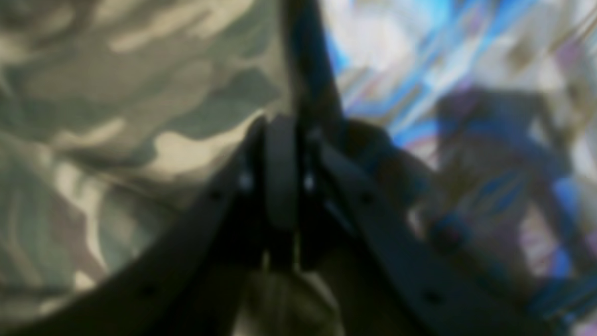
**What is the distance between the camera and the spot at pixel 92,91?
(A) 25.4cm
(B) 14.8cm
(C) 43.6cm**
(B)

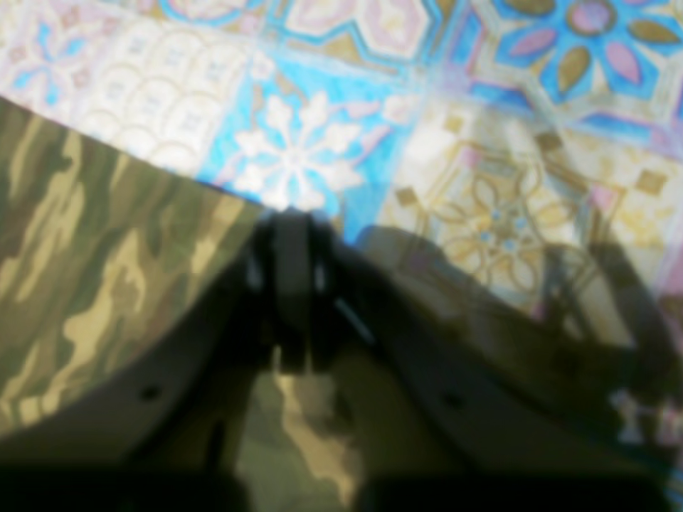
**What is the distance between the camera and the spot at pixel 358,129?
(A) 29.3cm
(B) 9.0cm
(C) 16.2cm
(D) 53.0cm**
(C)

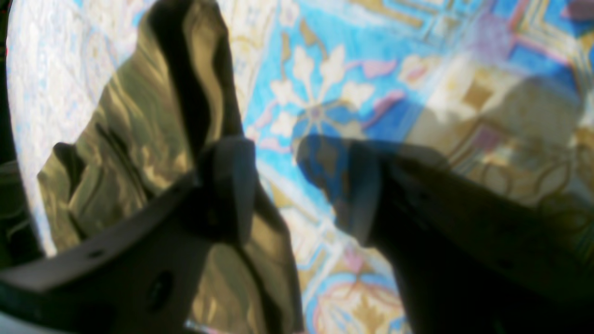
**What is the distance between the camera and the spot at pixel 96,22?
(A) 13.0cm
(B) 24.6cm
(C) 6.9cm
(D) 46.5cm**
(B)

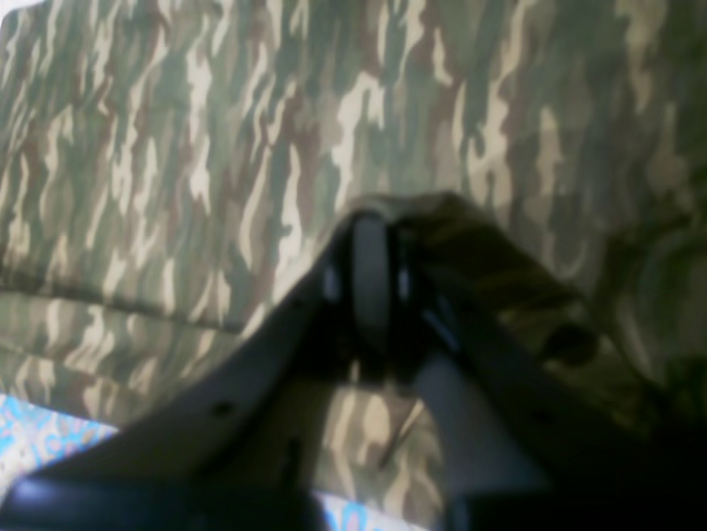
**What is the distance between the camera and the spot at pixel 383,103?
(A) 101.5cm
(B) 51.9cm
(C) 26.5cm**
(C)

